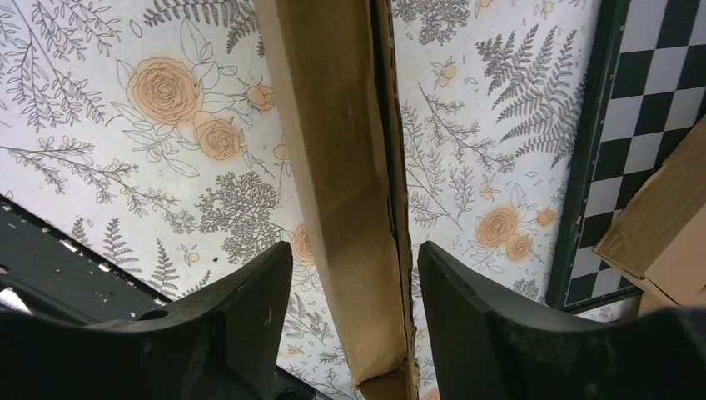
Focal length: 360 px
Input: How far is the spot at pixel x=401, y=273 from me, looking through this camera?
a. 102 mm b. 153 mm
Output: b
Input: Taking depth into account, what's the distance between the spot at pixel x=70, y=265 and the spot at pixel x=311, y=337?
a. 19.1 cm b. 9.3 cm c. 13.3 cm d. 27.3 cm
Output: a
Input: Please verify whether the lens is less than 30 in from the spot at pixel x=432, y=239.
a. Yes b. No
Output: a
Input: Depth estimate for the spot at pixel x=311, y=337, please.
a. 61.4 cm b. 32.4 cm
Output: b
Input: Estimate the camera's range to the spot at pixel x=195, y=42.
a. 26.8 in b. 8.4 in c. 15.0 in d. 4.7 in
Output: b
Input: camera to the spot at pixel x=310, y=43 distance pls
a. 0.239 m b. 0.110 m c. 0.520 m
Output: b
